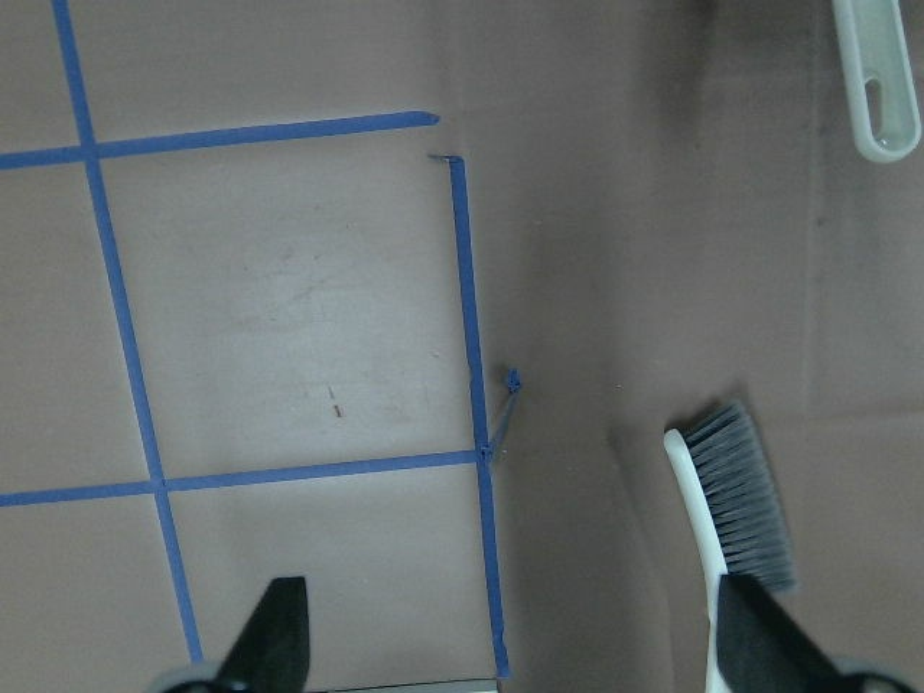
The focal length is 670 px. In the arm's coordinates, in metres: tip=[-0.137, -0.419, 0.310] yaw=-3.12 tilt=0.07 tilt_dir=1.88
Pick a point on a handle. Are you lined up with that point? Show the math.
Handle: pixel (871, 35)
Going straight down, the gripper lands at: (476, 347)
Error right in the picture ~ 0.227 m
Error up in the picture ~ 0.186 m
Picture right, in the arm's axes = (cos(yaw), sin(yaw)) = (cos(-3.12), sin(-3.12)) = (-1.000, -0.022)
Picture up, in the arm's axes = (-sin(yaw), cos(yaw)) = (0.022, -1.000)
Move = error right * picture right + error up * picture up = 0.227 * (-1.000, -0.022) + 0.186 * (0.022, -1.000) = (-0.223, -0.191) m
New position = tip + move = (-0.137, -0.419) + (-0.223, -0.191) = (-0.360, -0.610) m
Length of the move = sqrt((-0.223)**2 + (-0.191)**2) = 0.294 m
Lined up (within 0.02 m)? 0.294 >= 0.02, so no
